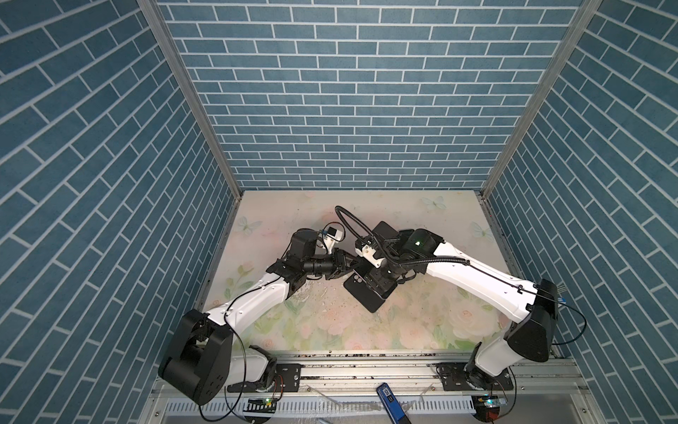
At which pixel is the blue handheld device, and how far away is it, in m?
(396, 413), 0.693 m
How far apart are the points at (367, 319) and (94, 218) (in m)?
0.759
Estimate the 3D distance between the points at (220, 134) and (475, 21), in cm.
95.1
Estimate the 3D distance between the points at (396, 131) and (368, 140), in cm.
11.5
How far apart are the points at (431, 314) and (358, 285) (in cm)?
26.7
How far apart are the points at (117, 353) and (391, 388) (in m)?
0.702
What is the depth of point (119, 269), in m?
0.628
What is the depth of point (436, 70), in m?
0.849
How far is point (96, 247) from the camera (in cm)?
56.7
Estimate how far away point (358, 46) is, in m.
0.795
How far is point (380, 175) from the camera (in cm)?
118.6
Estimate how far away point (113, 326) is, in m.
0.609
